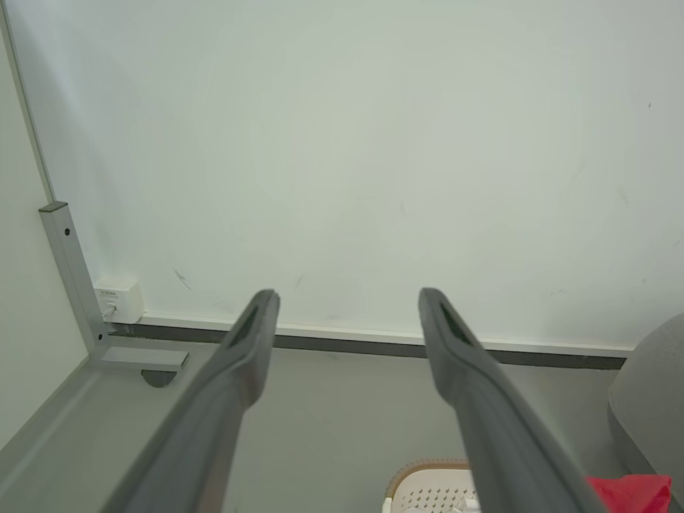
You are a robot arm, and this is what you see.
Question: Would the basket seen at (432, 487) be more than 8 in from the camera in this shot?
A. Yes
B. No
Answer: A

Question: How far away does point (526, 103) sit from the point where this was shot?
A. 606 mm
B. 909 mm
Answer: A

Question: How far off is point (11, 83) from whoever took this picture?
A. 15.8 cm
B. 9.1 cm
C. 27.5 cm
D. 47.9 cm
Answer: D

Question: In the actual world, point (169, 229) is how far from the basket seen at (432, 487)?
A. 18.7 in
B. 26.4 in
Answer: B

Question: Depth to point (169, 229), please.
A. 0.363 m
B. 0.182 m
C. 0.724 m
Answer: C

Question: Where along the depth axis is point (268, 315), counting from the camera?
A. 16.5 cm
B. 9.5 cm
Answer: B

